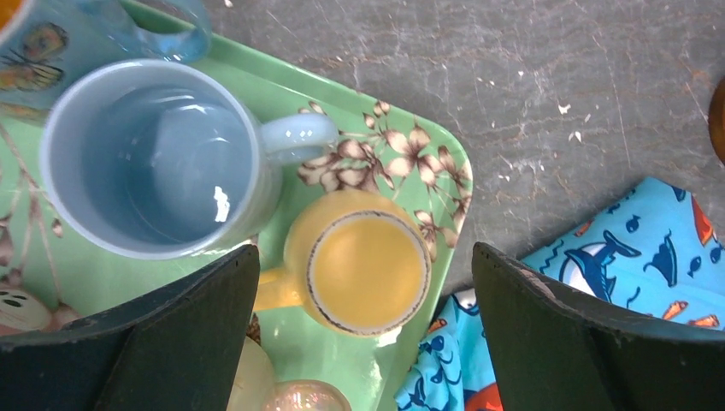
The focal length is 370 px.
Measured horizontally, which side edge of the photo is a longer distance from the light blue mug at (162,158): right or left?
right

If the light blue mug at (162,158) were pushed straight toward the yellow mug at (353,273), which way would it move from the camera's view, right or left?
right

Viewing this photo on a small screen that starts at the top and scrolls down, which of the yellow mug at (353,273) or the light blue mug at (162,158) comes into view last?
the yellow mug

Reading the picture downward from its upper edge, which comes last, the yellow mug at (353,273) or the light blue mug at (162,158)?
the yellow mug

